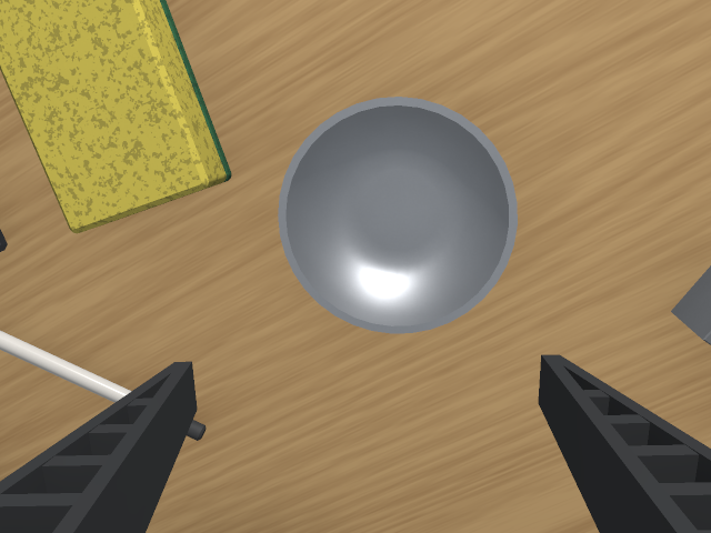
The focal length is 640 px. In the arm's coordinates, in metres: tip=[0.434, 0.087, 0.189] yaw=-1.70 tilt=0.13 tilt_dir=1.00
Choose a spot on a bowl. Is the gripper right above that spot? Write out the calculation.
Bowl: pixel (398, 214)
Going straight down, the gripper lands at: (408, 228)
Gap right in the picture ≈ -0.004 m
Gap up in the picture ≈ 0.007 m
Picture right, in the arm's axes = (cos(yaw), sin(yaw)) = (cos(-1.70), sin(-1.70)) = (-0.129, -0.992)
Picture up, in the arm's axes = (-sin(yaw), cos(yaw)) = (0.992, -0.129)
Move = gap right * picture right + gap up * picture up = -0.004 * (-0.129, -0.992) + 0.007 * (0.992, -0.129) = (0.007, 0.003) m
New position = tip + move = (0.434, 0.087) + (0.007, 0.003) = (0.441, 0.090) m
Distance to move = sqrt(0.007^2 + 0.003^2) = 0.008 m
Lined up (within 0.02 m)? 0.008 < 0.02, so yes
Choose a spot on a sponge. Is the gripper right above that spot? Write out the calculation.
Sponge: pixel (109, 104)
Going straight down, the gripper lands at: (408, 228)
Gap right in the picture ≈ -0.109 m
Gap up in the picture ≈ 0.051 m
Picture right, in the arm's axes = (cos(yaw), sin(yaw)) = (cos(-1.70), sin(-1.70)) = (-0.129, -0.992)
Picture up, in the arm's axes = (-sin(yaw), cos(yaw)) = (0.992, -0.129)
Move = gap right * picture right + gap up * picture up = -0.109 * (-0.129, -0.992) + 0.051 * (0.992, -0.129) = (0.065, 0.102) m
New position = tip + move = (0.434, 0.087) + (0.065, 0.102) = (0.499, 0.189) m
Distance to move = sqrt(0.065^2 + 0.102^2) = 0.121 m
Lined up (within 0.02 m)? 0.121 >= 0.02, so no
